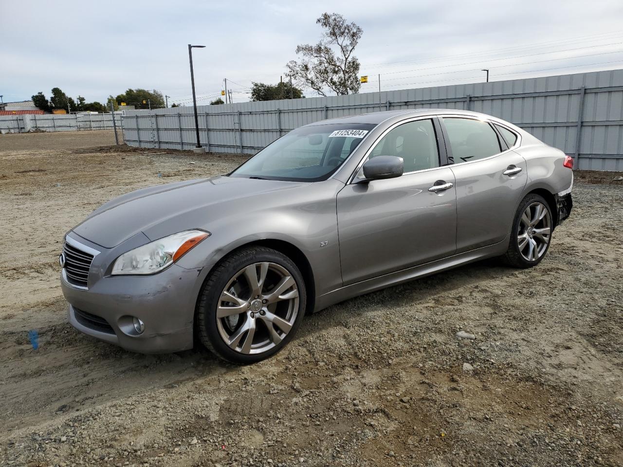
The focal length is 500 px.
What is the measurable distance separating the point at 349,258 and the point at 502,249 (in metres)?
1.89

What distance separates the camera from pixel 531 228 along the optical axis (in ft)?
16.3

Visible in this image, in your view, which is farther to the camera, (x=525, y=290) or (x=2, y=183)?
(x=2, y=183)

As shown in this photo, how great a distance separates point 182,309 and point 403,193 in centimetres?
191

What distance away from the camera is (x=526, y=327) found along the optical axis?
3703 millimetres

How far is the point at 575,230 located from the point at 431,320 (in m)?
3.87

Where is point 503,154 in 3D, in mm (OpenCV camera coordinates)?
(1809, -743, 4738)

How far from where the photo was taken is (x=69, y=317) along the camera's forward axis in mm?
3420

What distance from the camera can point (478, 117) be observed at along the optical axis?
4.79 m

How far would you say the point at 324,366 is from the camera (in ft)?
10.7

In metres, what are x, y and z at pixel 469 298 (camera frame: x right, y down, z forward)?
(1.36, 0.56, 4.32)

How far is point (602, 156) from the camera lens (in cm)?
1228

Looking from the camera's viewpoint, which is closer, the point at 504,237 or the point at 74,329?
the point at 74,329

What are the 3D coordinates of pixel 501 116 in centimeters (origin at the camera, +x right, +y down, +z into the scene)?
(520, -321, 1384)

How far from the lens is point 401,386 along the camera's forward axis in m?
2.96

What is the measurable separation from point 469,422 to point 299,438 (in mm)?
883

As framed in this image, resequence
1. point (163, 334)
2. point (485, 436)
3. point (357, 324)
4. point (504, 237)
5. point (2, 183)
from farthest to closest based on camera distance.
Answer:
1. point (2, 183)
2. point (504, 237)
3. point (357, 324)
4. point (163, 334)
5. point (485, 436)

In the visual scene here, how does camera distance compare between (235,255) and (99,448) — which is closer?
(99,448)

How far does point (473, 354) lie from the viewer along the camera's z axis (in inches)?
130

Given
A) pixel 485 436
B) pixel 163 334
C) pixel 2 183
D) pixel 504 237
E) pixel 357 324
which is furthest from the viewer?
pixel 2 183

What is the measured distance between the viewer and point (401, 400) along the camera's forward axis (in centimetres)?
283

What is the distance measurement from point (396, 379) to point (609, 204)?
718cm

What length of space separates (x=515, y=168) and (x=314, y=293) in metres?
2.45
